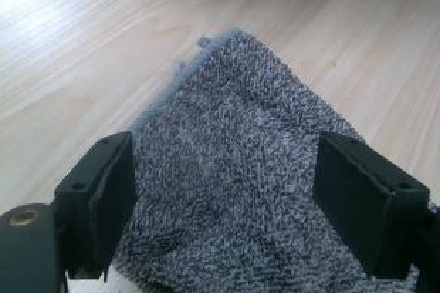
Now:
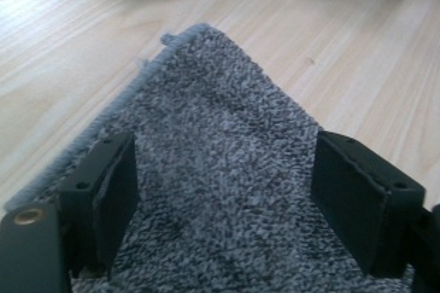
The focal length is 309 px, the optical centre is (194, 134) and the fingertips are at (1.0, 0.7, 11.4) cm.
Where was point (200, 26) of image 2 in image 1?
[234, 30]
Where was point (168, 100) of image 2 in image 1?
[205, 98]
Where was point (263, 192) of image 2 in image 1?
[298, 181]
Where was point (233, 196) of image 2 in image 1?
[270, 184]
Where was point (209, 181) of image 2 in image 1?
[247, 171]
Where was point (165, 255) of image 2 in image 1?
[206, 239]
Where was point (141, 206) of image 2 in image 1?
[183, 195]
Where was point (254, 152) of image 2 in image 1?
[288, 146]
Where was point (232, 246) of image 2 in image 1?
[272, 229]
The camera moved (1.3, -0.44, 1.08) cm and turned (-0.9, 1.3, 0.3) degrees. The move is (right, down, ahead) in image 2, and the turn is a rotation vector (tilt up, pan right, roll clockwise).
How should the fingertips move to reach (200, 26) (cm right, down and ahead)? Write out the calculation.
In image 1: (234, 30)
Lens distortion: small
Corrected for the turn = (234, 30) rotated by (0.9, -1.3, -0.3) degrees = (227, 25)
Disparity in x = 227 - 200 = 27 px
Pixels from centre = 227 - 194 = 33 px
Depth = (focal length * move right - pixels from centre * move ahead) / disparity = (309 * 1.3 - 33 * 1.08) / 27 = (401.7 - 35.64) / 27 = 366.06 / 27 = 13.6 cm
Right of the camera = (x - centre x) * depth / focal length = (200 - 194) * 13.6 / 309 = 0.3 cm
Down from the camera = (y - centre y) * depth / focal length = (26 - 134) * 13.6 / 309 = -4.8 cm
From the fingertips = (right, down, depth) - fingertips = (0.3, -4.8, 13.6) - (1.0, 0.7, 11.4) = (-0.7, -5.5, 2.2) cm
Between the fingers? no
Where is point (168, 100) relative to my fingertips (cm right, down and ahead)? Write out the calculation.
In image 1: (205, 98)
Lens distortion: small
Corrected for the turn = (205, 98) rotated by (0.9, -1.3, -0.3) degrees = (198, 93)
Disparity in x = 198 - 168 = 30 px
Pixels from centre = 198 - 194 = 4 px
Depth = (focal length * move right - pixels from centre * move ahead) / disparity = (309 * 1.3 - 4 * 1.08) / 30 = (401.7 - 4.32) / 30 = 397.38 / 30 = 13.2 cm
Right of the camera = (x - centre x) * depth / focal length = (168 - 194) * 13.2 / 309 = -1.1 cm
Down from the camera = (y - centre y) * depth / focal length = (100 - 134) * 13.2 / 309 = -1.5 cm
From the fingertips = (right, down, depth) - fingertips = (-1.1, -1.5, 13.2) - (1.0, 0.7, 11.4) = (-2.1, -2.2, 1.8) cm
Between the fingers? no
